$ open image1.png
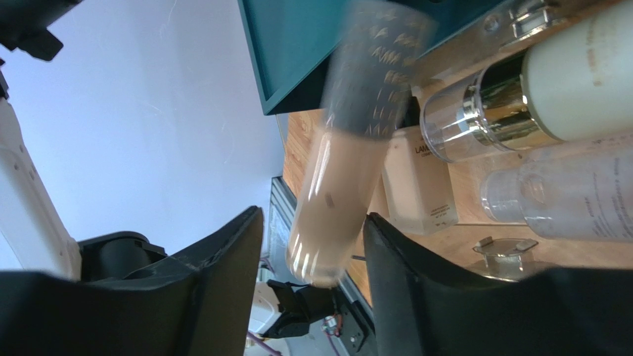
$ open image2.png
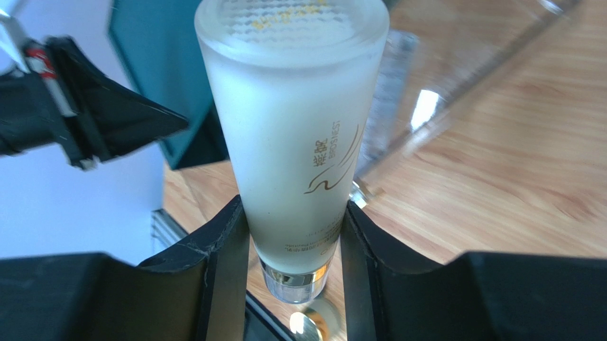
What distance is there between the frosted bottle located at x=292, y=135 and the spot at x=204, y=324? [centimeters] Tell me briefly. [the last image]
Just about 4.9 cm.
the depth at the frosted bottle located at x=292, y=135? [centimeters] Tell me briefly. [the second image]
7.3 cm or so.
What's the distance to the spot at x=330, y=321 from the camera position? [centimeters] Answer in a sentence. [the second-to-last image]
It's about 61.5 cm away.
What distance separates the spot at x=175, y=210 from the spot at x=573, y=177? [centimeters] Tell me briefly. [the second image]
approx 71.9 cm
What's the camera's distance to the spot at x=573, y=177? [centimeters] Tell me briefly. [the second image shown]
Close to 24.1 cm.
